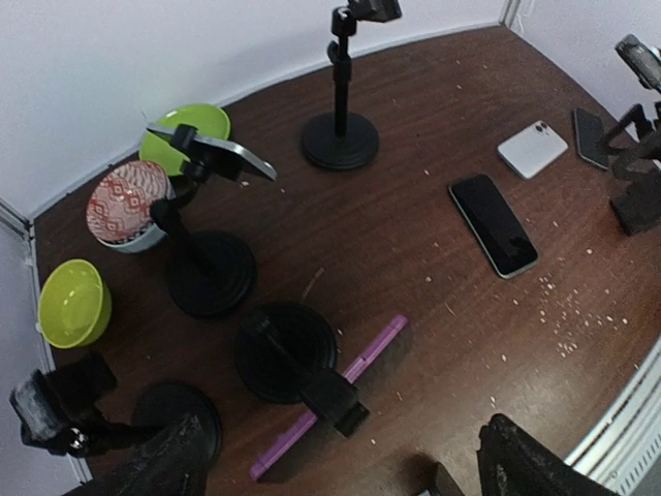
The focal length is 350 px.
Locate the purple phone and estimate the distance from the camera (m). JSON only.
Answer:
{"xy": [377, 346], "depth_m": 0.208}

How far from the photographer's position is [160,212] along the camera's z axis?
0.864 feet

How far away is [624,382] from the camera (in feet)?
1.128

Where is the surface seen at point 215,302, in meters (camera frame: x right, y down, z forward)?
(-0.141, 0.049, 0.375)

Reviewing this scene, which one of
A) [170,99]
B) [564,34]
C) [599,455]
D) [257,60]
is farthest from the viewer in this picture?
[564,34]

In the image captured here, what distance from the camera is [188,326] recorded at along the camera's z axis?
0.378m

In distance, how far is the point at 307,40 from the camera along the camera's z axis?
53.5cm

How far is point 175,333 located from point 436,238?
34.0 cm

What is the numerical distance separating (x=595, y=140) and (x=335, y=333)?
1.930ft

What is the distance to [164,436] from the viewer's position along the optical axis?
7.5 cm

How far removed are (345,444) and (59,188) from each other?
61.1 centimetres

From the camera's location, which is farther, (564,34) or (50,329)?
(564,34)

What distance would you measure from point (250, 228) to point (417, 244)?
0.690 feet

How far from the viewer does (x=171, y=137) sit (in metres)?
0.273

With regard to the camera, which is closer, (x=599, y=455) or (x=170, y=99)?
(x=599, y=455)

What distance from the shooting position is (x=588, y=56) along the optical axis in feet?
1.894

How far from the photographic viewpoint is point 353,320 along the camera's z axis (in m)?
0.384

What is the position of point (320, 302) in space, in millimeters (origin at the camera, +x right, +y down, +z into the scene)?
(-22, 49, 392)
